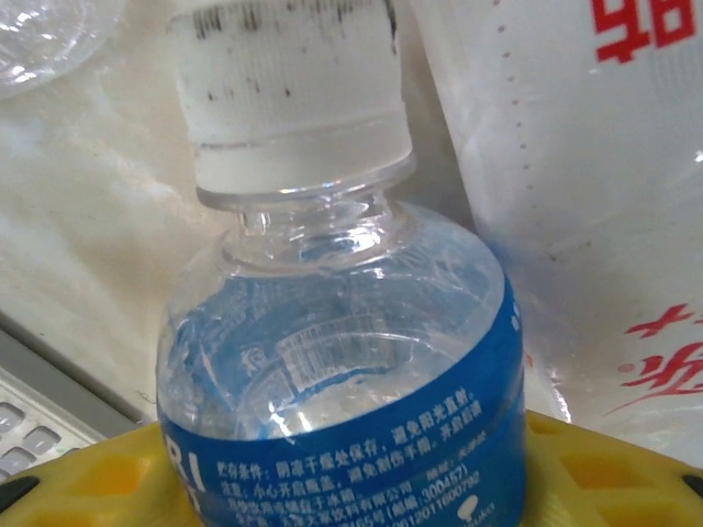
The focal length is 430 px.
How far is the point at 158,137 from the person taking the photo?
0.096m

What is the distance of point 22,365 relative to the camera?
0.393 feet

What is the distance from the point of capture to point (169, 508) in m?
0.067

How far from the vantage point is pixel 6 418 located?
121 millimetres

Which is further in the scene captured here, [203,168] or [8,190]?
[8,190]

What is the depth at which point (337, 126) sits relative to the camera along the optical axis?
60 millimetres

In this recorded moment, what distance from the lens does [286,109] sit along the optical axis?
5.8 cm

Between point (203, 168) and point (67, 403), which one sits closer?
point (203, 168)

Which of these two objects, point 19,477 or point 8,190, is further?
point 8,190

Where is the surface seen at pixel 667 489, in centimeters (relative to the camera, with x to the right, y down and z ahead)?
(4.4, 3.1, 6.0)

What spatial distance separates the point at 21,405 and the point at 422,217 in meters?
0.122

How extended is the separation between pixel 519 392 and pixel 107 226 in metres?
0.100

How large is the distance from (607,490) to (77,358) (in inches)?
5.34

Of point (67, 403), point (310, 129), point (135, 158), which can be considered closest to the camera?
point (310, 129)

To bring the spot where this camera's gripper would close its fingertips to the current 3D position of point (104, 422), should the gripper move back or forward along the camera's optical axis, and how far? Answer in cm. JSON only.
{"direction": "forward", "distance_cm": 3.6}

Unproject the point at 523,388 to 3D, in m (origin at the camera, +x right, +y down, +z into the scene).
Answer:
(0.027, 0.019, 0.067)

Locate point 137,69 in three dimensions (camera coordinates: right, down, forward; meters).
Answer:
(-0.045, -0.041, 0.089)

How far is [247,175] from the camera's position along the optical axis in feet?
0.205

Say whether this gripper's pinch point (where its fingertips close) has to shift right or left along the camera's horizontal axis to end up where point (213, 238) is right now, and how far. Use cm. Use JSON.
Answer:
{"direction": "left", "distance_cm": 3.5}

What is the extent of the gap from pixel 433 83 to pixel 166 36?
5.5 centimetres

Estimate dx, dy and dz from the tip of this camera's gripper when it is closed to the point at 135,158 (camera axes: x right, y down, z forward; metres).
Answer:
(-0.050, -0.060, 0.005)

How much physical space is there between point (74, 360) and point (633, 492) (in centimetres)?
14.0

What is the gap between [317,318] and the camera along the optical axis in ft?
0.199

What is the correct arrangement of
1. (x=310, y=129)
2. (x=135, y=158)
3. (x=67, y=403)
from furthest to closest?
1. (x=67, y=403)
2. (x=135, y=158)
3. (x=310, y=129)

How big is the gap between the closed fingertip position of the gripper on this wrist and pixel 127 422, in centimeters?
8.3

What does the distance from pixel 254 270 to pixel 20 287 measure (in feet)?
0.295

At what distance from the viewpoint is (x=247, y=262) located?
0.226 feet
